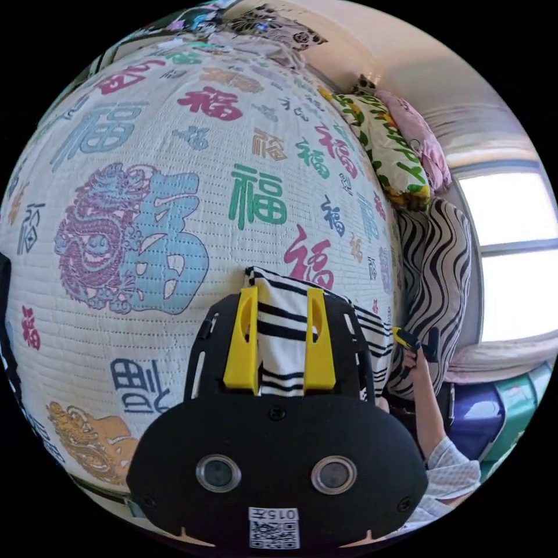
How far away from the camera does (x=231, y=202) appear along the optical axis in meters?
0.233

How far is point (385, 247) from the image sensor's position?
659 millimetres

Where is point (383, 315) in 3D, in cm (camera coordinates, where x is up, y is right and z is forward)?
(-12.6, 40.7, 57.6)

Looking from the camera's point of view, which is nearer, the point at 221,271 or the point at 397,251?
the point at 221,271

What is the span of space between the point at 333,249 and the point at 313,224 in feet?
0.265

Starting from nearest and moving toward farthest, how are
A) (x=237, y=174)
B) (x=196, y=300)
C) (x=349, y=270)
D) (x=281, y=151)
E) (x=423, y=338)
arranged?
(x=196, y=300), (x=237, y=174), (x=281, y=151), (x=349, y=270), (x=423, y=338)

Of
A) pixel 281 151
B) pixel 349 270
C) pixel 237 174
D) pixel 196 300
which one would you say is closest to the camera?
pixel 196 300

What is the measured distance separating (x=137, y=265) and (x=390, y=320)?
871 millimetres

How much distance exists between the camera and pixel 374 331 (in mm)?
429

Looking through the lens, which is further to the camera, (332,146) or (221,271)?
(332,146)

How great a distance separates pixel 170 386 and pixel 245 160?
0.385 meters

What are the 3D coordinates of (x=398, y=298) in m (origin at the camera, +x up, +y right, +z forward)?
(-0.079, 0.657, 0.784)

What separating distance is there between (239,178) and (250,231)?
102mm

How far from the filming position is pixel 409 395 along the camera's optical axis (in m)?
0.599

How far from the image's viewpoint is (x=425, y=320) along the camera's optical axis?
648 mm

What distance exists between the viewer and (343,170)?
482mm

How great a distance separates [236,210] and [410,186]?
1.097 m

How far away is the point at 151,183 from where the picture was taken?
159 mm

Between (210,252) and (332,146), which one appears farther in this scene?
(332,146)

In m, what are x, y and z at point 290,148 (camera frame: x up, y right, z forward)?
(0.342, 0.023, 0.329)

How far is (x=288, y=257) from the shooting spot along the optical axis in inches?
11.52

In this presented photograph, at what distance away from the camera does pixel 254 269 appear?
0.234m

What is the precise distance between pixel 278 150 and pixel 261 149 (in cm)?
4.9
